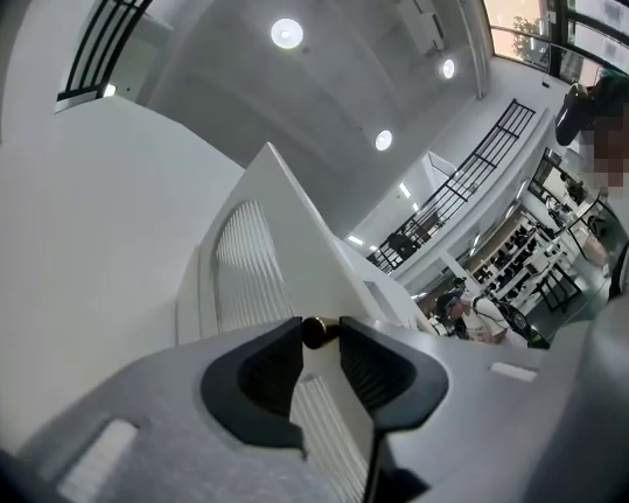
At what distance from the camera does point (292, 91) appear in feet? around 9.6 feet
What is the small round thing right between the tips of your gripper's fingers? It is a small brass-coloured knob.
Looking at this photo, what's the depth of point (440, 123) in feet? around 12.9 feet
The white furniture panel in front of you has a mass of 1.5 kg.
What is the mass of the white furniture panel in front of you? 1.5 kg
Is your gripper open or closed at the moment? Nearly closed, around a knob.
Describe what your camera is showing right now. My gripper is in front of a white piece of furniture with ribbed panels, in a bright, high-ceilinged room with upper-level railings and people and shelves off to the right.
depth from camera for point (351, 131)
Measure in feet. around 12.8 feet
